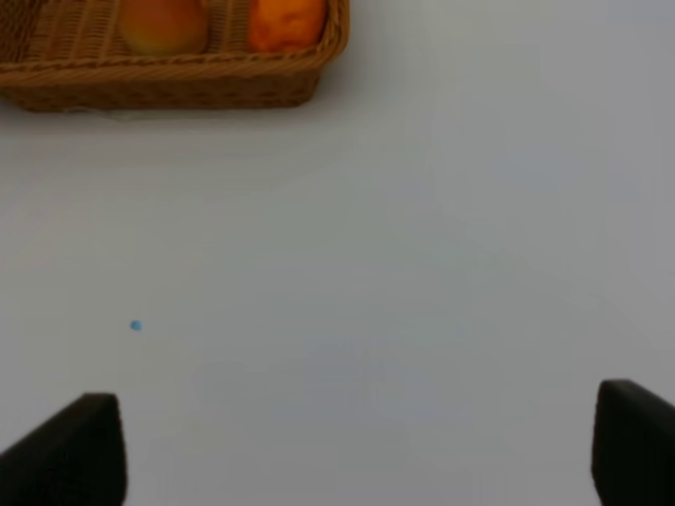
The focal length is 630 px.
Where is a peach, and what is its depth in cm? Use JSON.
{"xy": [155, 26], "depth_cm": 46.9}
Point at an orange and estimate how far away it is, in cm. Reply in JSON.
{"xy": [282, 25], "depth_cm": 44.4}
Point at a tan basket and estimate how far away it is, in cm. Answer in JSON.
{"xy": [57, 62], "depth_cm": 43.1}
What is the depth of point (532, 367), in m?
0.38
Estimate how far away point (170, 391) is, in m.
0.38
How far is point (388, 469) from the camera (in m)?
0.35
